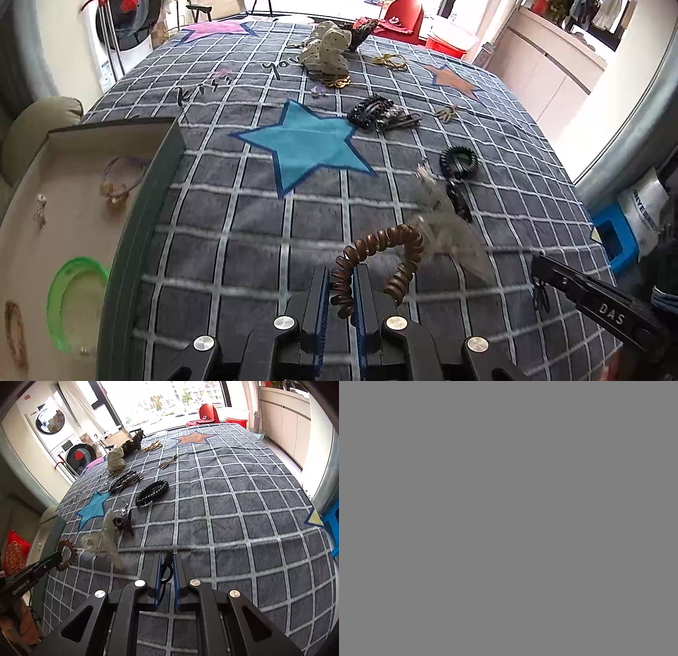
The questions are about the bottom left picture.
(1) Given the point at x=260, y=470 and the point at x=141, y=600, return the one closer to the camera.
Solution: The point at x=141, y=600
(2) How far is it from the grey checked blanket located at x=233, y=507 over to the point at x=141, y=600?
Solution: 15.4 cm
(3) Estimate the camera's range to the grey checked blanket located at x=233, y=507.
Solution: 15.7 cm
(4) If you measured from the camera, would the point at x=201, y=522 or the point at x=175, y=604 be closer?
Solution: The point at x=175, y=604
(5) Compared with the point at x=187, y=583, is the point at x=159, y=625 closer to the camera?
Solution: Nope
